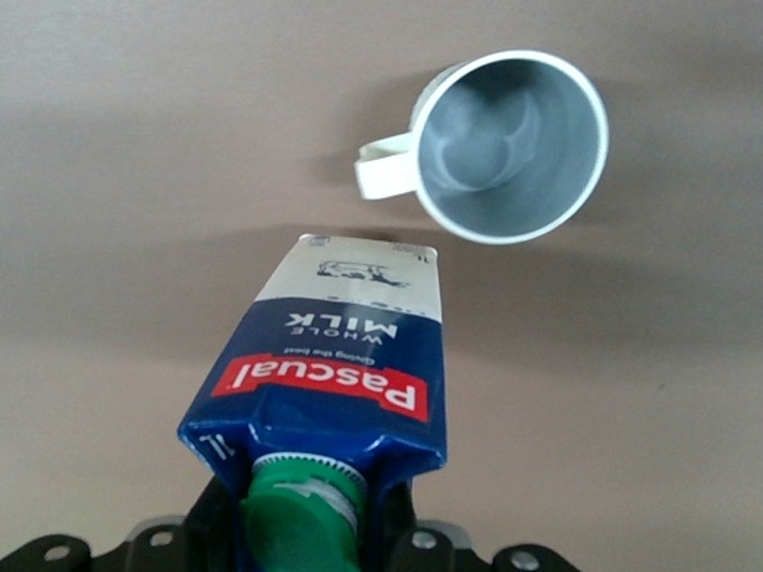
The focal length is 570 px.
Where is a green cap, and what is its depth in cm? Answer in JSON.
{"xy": [304, 505], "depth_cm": 12.5}
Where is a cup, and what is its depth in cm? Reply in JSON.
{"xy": [504, 150], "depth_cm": 33.1}
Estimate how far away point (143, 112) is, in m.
0.340
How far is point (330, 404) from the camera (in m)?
0.141
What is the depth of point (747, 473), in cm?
40.8
